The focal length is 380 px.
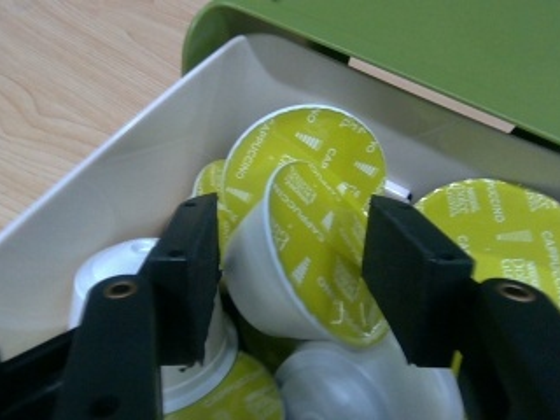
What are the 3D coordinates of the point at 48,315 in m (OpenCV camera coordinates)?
(-0.065, 0.029, 0.101)

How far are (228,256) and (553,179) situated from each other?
9.7 centimetres

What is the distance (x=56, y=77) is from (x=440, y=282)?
30.2cm

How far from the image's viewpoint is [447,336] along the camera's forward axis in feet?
0.234

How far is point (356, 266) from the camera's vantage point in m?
0.092

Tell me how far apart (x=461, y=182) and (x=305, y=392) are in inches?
3.22

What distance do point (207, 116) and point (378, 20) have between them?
0.214ft

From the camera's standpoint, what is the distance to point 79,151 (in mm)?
236

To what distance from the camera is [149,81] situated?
0.281m

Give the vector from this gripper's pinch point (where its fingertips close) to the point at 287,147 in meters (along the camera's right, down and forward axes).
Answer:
(0.001, -0.025, 0.002)

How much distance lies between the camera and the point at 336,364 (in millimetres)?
97

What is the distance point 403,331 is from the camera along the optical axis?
7.6 centimetres

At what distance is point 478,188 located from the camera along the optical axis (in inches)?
4.91

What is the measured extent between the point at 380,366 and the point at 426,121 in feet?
0.242

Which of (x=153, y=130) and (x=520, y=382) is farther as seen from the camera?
(x=153, y=130)

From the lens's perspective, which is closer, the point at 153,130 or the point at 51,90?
the point at 153,130

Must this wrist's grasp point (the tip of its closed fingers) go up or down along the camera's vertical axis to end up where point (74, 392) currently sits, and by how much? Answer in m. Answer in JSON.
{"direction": "down", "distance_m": 0.016}

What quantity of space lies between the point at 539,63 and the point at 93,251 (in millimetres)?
148

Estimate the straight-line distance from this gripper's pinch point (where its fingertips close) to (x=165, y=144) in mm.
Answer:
46

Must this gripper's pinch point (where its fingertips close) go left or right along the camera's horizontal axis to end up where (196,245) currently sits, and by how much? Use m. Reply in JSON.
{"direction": "left", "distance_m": 0.018}

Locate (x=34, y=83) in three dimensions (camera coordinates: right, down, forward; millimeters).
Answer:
(-180, -93, 265)

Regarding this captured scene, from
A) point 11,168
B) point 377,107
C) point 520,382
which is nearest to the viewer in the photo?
point 520,382

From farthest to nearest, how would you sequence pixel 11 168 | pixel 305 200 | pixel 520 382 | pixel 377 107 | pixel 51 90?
pixel 51 90 → pixel 11 168 → pixel 377 107 → pixel 305 200 → pixel 520 382

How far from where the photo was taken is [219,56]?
119 mm

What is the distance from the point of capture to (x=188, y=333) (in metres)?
0.072

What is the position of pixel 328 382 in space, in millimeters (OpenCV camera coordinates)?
(12, 43, 95)

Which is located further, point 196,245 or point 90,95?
point 90,95
